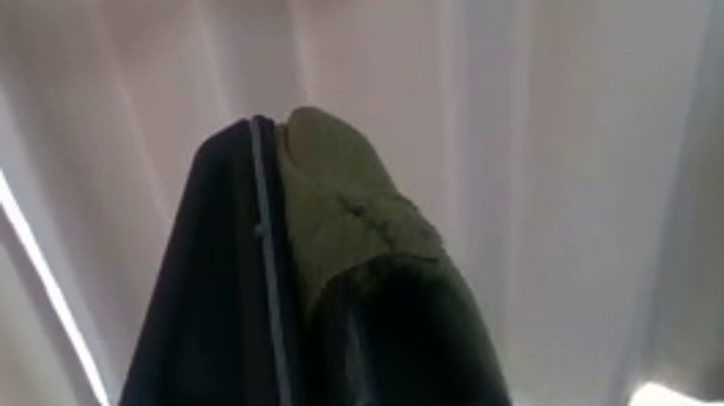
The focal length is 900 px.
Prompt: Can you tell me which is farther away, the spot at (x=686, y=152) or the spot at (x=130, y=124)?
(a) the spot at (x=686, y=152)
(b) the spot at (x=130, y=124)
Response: a

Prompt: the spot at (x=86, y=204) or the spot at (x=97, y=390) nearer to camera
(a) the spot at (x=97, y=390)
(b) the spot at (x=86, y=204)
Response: b

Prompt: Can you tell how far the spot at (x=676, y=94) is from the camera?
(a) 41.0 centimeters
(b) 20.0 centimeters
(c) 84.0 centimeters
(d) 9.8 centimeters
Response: c

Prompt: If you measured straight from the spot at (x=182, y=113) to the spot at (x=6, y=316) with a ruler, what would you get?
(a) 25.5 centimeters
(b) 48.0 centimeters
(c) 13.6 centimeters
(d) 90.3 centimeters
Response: a

